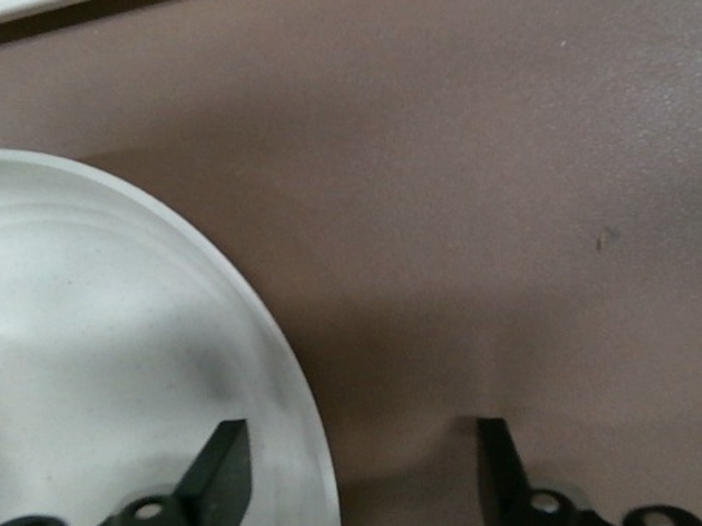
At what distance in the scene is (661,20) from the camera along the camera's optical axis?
13.9 cm

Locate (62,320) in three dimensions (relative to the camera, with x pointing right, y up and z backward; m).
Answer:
(-0.083, -0.016, -0.180)

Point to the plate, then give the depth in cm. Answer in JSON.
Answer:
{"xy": [59, 349], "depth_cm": 18.1}

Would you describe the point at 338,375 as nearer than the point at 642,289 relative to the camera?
No

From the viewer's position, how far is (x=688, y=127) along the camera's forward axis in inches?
5.46

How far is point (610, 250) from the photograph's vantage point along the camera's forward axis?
14.6 centimetres

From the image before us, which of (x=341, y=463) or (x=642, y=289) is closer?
(x=642, y=289)

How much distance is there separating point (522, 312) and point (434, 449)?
44 millimetres

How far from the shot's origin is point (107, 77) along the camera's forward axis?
0.180m

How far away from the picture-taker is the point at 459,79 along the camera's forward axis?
15.3cm

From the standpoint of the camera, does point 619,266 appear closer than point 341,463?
Yes

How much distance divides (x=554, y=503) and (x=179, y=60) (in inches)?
5.89

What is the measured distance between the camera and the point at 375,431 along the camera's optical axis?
16.4 centimetres

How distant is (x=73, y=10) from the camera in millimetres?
183

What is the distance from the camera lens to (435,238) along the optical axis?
0.516 feet

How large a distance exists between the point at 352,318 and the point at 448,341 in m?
0.027

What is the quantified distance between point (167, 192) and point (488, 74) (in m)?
0.097

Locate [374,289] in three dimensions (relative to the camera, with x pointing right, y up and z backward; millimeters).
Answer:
(7, -7, -162)
